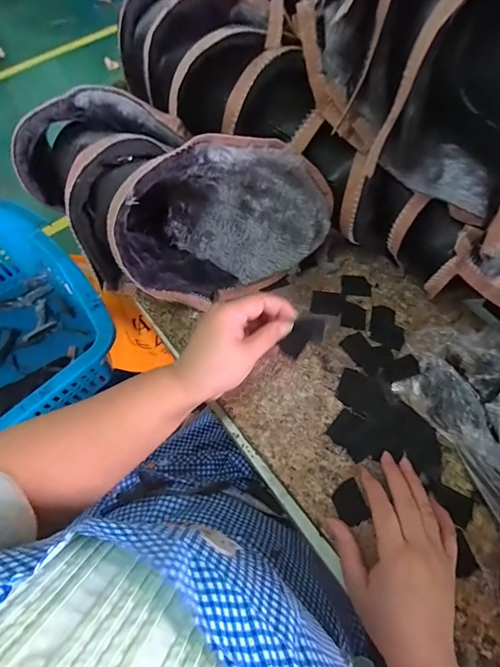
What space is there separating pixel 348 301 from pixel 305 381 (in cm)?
11.6

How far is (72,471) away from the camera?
0.308 meters

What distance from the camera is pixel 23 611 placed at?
6.84 inches

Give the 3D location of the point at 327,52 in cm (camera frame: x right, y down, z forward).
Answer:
(6.9, -25.2, 34.4)

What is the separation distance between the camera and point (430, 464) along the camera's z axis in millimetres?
376

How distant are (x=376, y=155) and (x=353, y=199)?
0.218 feet

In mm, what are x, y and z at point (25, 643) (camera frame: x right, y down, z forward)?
(-96, 133, 164)

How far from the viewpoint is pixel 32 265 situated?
819mm

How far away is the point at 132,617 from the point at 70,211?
0.363m

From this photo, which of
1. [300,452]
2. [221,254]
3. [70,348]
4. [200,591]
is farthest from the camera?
[70,348]

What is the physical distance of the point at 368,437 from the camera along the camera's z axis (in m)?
0.386

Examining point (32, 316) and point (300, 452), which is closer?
point (300, 452)

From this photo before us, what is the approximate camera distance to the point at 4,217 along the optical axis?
2.454ft

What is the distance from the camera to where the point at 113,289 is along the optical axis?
464 millimetres

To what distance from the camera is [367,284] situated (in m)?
0.470

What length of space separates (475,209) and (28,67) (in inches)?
93.51

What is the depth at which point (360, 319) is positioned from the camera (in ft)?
1.470

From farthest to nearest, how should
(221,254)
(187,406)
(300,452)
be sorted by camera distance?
(221,254), (300,452), (187,406)

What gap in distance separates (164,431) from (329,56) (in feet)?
1.200

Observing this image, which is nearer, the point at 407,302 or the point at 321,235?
the point at 321,235

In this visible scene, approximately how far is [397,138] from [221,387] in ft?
0.830

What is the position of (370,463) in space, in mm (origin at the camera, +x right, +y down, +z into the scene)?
(119, 128, 379)

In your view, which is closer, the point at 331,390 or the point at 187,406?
the point at 187,406
